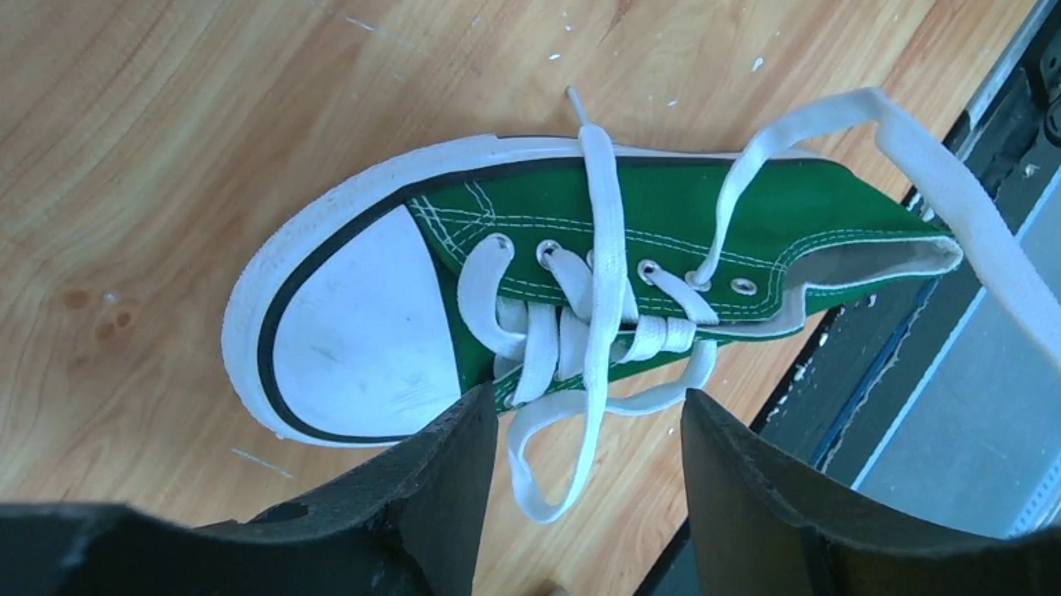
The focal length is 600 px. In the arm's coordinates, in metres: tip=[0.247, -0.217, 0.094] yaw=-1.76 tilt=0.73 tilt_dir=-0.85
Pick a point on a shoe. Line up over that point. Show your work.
Shoe: pixel (537, 264)
Going straight down, the gripper lands at: (531, 352)
Offset right in the image ≈ 0.007 m
Offset up in the image ≈ 0.024 m
Image right, in the arm's axes = (cos(yaw), sin(yaw)) = (cos(-1.76), sin(-1.76)) = (-0.188, -0.982)
Image up, in the arm's axes = (-sin(yaw), cos(yaw)) = (0.982, -0.188)
Move = offset right × image right + offset up × image up = 0.007 × (-0.188, -0.982) + 0.024 × (0.982, -0.188) = (0.022, -0.011) m
Goal = tip + move = (0.247, -0.217) + (0.022, -0.011) = (0.269, -0.228) m
Distance to move = √(0.022² + (-0.011)²) = 0.025 m
Lined up to begin with (within 0.02 m)? 0.025 ≥ 0.02, so no
